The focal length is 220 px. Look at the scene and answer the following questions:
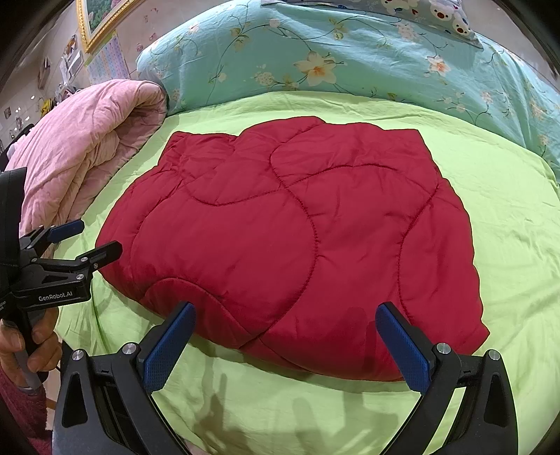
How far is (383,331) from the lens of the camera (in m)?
0.101

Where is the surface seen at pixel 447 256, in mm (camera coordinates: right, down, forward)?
(126, 14, 131)

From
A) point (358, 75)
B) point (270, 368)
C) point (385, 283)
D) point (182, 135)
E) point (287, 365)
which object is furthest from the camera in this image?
point (358, 75)

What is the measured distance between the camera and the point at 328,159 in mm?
204

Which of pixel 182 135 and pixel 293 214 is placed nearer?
pixel 293 214

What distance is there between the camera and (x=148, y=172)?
0.991 feet

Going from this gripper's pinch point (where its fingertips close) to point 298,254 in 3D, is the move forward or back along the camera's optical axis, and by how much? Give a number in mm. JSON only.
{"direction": "forward", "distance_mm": 26}

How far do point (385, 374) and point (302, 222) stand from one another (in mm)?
131

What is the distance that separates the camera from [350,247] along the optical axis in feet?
0.494

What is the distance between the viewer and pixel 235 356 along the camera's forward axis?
0.191 metres

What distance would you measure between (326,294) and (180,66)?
0.767 metres

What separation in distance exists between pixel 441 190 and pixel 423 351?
18.2cm

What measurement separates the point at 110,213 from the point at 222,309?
0.274 metres

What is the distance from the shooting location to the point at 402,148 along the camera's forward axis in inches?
8.51

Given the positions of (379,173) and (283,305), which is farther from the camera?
(379,173)

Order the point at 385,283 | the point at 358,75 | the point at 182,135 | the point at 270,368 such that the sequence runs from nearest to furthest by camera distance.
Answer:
the point at 385,283 < the point at 270,368 < the point at 182,135 < the point at 358,75

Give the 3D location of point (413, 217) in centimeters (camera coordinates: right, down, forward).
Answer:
(10.9, -1.8, 15.8)

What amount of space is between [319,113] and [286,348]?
1.744 ft

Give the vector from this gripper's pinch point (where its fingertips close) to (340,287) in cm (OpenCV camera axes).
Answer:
(3.6, -0.4, 0.9)

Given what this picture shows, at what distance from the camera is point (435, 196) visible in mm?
169

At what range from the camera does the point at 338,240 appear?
0.154 meters

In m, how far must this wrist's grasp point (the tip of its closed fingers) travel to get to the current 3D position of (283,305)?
0.016

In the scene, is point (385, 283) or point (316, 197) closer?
point (385, 283)

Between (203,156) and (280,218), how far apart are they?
0.616ft

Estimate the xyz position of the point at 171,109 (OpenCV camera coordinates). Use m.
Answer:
(-0.417, -0.480, 0.622)

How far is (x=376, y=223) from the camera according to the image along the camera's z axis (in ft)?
0.510

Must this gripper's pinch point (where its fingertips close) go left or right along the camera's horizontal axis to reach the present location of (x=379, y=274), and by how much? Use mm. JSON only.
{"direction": "right", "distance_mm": 65}
